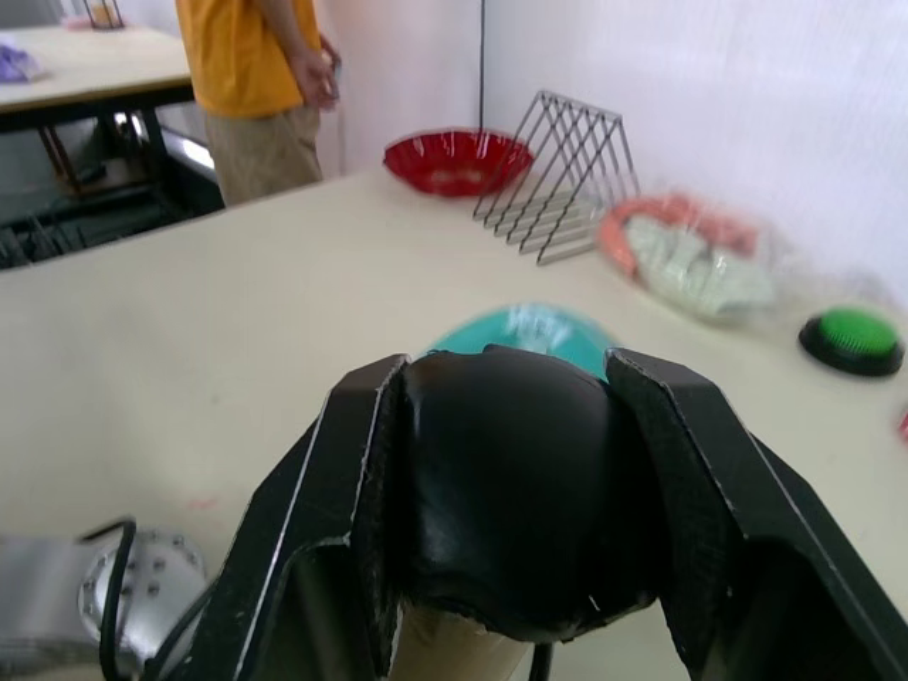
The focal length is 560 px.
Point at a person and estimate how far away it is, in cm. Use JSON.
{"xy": [263, 87], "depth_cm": 108.3}
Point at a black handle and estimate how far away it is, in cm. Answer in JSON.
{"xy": [495, 481], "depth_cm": 7.0}
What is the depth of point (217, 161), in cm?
118.7
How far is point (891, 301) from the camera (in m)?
0.642
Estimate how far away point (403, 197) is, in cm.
83.5
